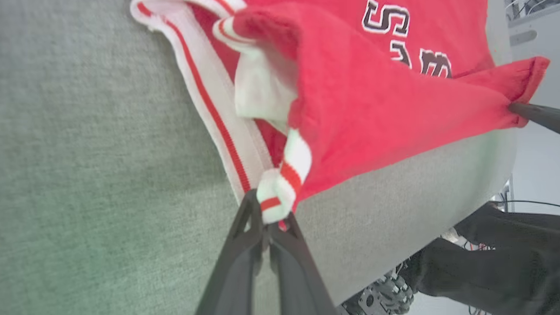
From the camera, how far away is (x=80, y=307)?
0.114 metres

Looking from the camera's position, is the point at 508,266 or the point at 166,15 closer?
the point at 166,15

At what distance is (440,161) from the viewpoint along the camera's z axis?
0.290 metres

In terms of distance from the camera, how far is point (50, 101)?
103mm

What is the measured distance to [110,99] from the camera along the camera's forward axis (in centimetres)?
11.5

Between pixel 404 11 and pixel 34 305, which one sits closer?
pixel 34 305

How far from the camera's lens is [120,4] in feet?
0.381

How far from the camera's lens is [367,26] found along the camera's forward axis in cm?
20.0

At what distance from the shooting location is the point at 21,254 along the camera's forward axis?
101mm

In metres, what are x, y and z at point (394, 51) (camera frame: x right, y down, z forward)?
(0.095, -0.088, 0.220)

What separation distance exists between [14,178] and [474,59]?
1.403 ft

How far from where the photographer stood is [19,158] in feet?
0.324

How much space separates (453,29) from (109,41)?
323mm

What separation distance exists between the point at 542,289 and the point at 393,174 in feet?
1.810

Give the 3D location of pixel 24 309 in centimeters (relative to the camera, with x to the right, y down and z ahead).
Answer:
(-10.8, 6.5, 10.2)

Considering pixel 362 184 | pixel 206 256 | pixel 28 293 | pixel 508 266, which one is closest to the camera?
pixel 28 293

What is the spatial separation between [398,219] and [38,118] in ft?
0.884

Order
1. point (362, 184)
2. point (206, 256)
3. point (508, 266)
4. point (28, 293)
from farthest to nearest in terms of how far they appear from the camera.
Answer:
point (508, 266) > point (362, 184) > point (206, 256) > point (28, 293)

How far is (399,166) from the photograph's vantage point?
0.797 ft

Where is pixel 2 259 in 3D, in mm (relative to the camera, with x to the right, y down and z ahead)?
(-112, 42, 97)

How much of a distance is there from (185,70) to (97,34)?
41 mm

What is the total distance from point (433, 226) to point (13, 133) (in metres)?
0.349

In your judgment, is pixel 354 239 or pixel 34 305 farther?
pixel 354 239
